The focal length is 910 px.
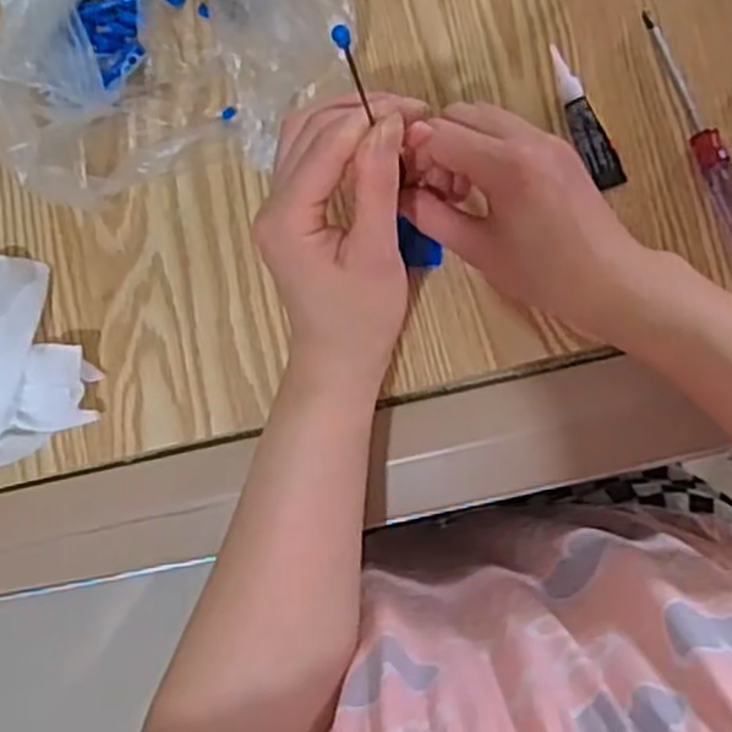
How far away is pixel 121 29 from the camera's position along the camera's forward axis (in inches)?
20.34

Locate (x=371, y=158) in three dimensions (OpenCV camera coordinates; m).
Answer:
(0.002, -0.081, 0.351)

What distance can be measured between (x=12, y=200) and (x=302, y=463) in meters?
0.26

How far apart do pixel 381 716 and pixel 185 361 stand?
0.23m

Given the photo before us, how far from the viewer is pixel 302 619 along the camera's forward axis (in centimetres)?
39.0

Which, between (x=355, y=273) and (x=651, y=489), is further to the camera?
(x=651, y=489)

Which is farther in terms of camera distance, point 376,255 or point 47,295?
point 47,295

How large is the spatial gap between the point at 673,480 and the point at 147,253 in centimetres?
39.4

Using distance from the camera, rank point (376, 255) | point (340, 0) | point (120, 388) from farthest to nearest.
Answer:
point (120, 388) > point (340, 0) > point (376, 255)

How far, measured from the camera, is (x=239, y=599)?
0.40m

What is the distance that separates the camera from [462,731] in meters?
0.34

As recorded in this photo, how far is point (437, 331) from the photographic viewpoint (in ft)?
1.59

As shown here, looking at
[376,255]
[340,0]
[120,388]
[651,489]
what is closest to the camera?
[376,255]

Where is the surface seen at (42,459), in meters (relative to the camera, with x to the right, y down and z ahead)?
(-0.178, 0.050, 0.510)

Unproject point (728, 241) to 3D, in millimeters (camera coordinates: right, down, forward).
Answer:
(188, -65, 464)

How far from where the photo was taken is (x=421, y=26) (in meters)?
0.50

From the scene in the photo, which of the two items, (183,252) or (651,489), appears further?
(651,489)

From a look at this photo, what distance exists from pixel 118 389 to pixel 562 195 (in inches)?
10.46

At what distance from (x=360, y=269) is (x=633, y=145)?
202 mm

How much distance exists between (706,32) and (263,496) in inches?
13.27

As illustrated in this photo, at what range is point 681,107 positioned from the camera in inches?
18.69

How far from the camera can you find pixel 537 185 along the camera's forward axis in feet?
1.24

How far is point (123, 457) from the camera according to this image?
1.667 feet
